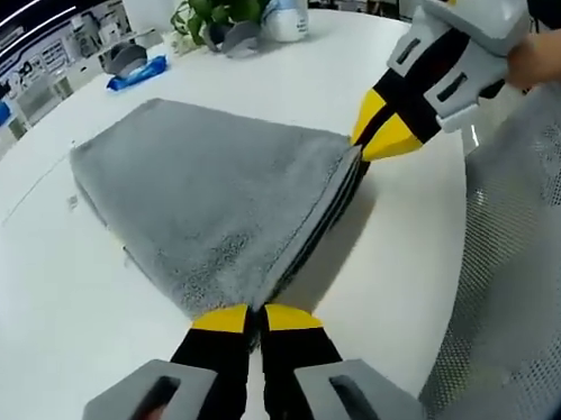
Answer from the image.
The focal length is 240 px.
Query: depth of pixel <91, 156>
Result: ~24.6 centimetres
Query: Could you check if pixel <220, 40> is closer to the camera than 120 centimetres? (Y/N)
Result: Y
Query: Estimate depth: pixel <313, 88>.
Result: ~32.9 centimetres
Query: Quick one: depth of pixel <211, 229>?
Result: ~16.8 centimetres
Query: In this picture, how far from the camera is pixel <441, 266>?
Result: ~15.3 centimetres
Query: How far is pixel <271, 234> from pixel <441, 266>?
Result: ~13.7 centimetres
